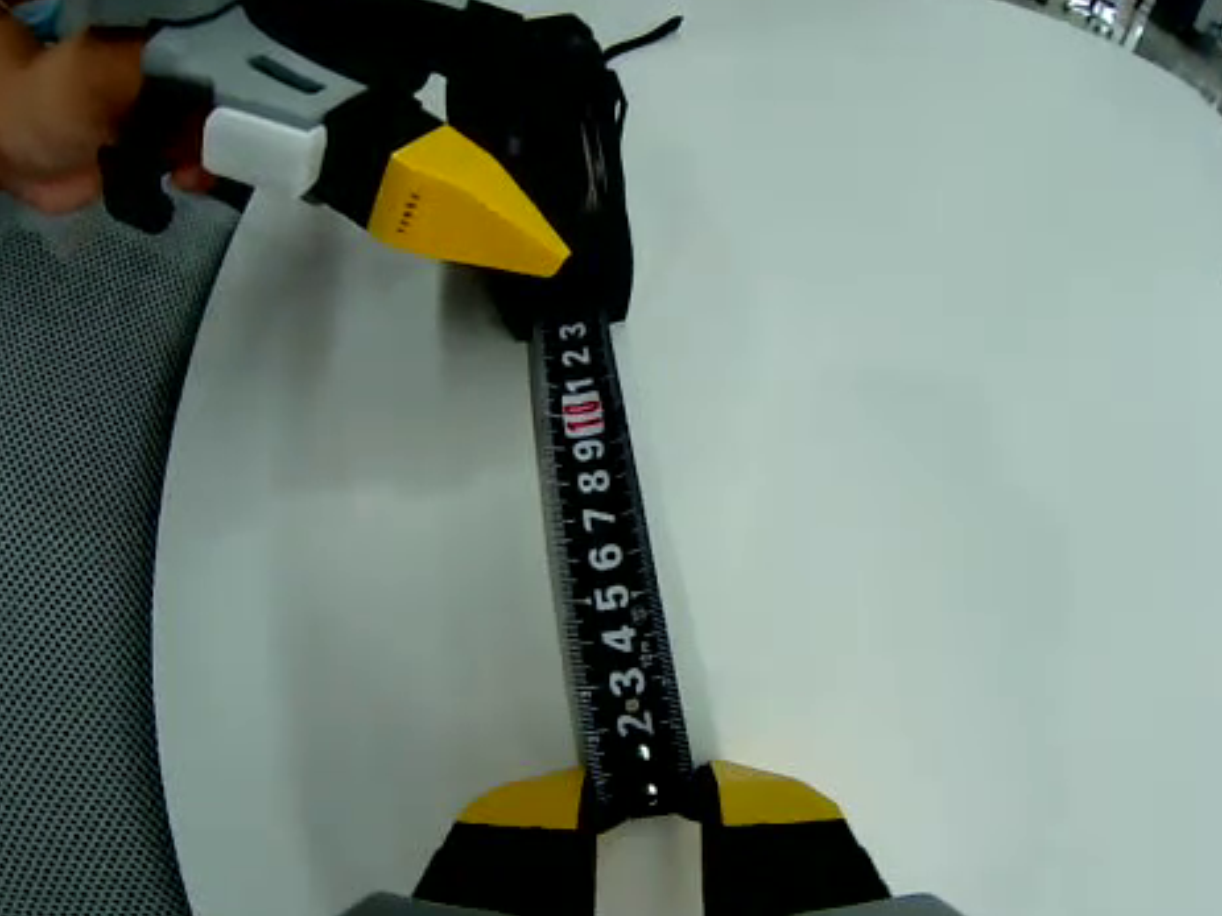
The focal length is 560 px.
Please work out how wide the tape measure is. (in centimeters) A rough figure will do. 2 centimetres
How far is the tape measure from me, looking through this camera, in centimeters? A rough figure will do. 12 centimetres
